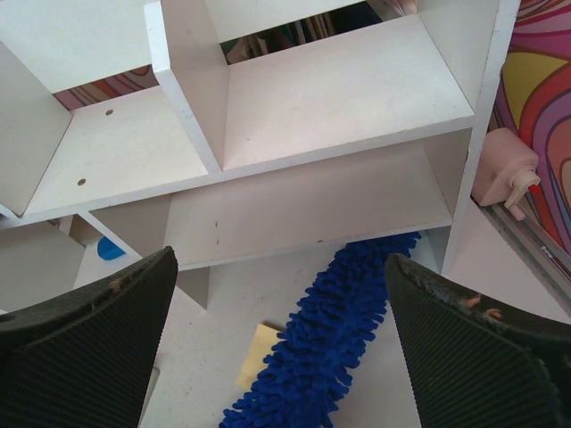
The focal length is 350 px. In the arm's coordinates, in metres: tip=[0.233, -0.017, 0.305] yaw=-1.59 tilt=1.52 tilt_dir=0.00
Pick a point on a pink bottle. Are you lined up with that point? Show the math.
Pink bottle: at (506, 174)
Going straight down, the gripper lands at: (349, 382)
Offset right in the image ≈ 0.211 m
Offset up in the image ≈ 0.221 m
Image right, in the arm's axes = (cos(yaw), sin(yaw)) = (cos(-1.59), sin(-1.59)) = (-0.019, -1.000)
Image up, in the arm's axes = (-sin(yaw), cos(yaw)) = (1.000, -0.019)
Move = offset right × image right + offset up × image up = 0.211 × (-0.019, -1.000) + 0.221 × (1.000, -0.019) = (0.217, -0.215) m
New position = tip + move = (0.233, -0.017) + (0.217, -0.215) = (0.450, -0.232) m
Distance to move = √(0.217² + (-0.215)²) = 0.305 m
Lined up (within 0.02 m)? 0.305 ≥ 0.02, so no
